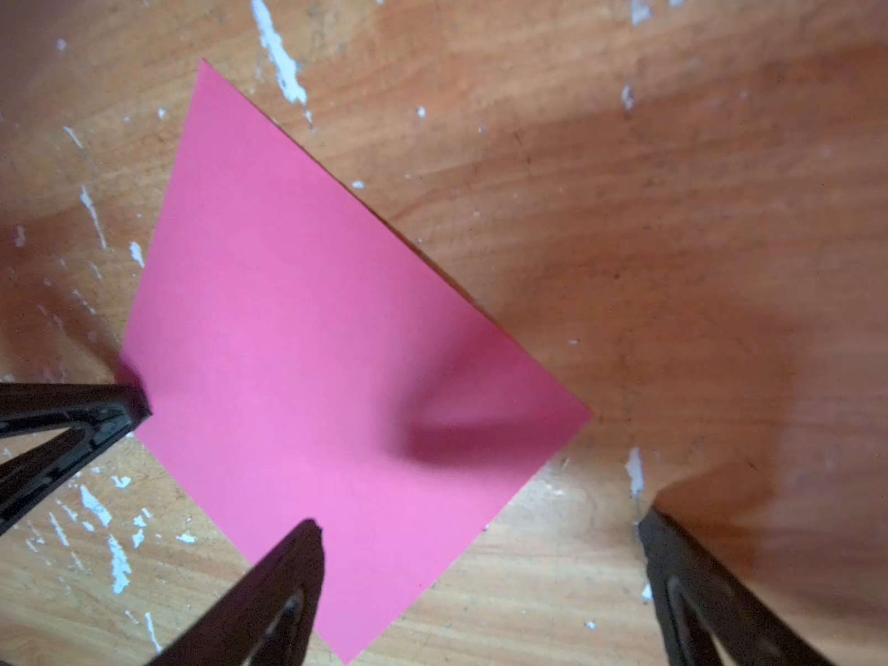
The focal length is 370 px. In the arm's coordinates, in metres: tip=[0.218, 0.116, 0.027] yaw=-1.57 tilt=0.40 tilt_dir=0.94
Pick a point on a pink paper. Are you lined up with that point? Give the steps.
Pink paper: pixel (349, 405)
Spot straight below the gripper: (503, 499)
Error right in the picture ~ -0.051 m
Error up in the picture ~ 0.020 m
Picture right, in the arm's axes = (cos(yaw), sin(yaw)) = (cos(-1.57), sin(-1.57)) = (0.001, -1.000)
Picture up, in the arm's axes = (-sin(yaw), cos(yaw)) = (1.000, 0.001)
Move = error right * picture right + error up * picture up = -0.051 * (0.001, -1.000) + 0.020 * (1.000, 0.001) = (0.020, 0.051) m
Goal = tip + move = (0.218, 0.116) + (0.020, 0.051) = (0.238, 0.167) m
Distance to move = sqrt(0.020**2 + 0.051**2) = 0.055 m
Lined up (within 0.02 m)? 0.055 >= 0.02, so no
